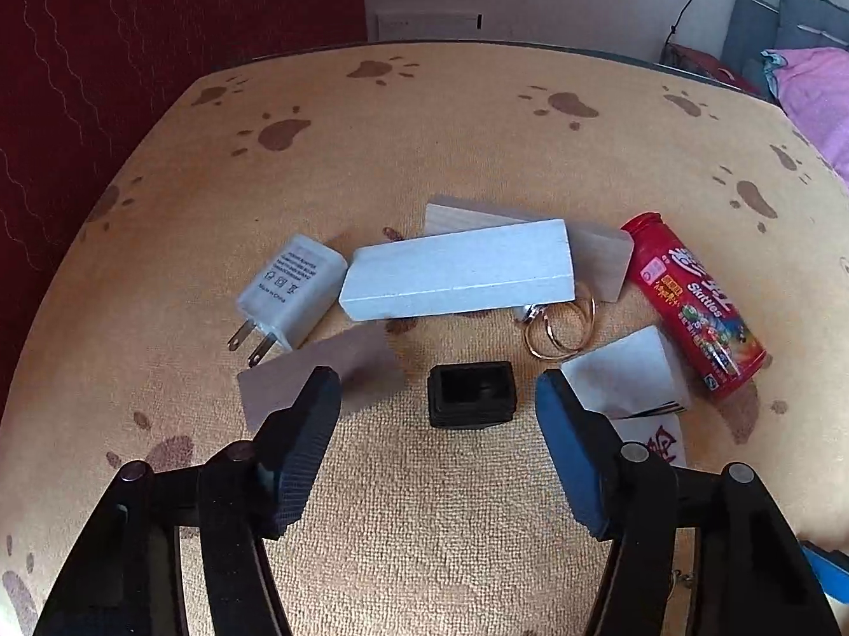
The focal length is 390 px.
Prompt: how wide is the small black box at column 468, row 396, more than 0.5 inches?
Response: yes

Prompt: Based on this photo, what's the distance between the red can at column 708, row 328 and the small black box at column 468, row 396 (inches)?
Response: about 4.1 inches

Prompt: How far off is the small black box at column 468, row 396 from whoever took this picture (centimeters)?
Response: about 12.1 centimeters

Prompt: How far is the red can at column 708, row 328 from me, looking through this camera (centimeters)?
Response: about 13.1 centimeters

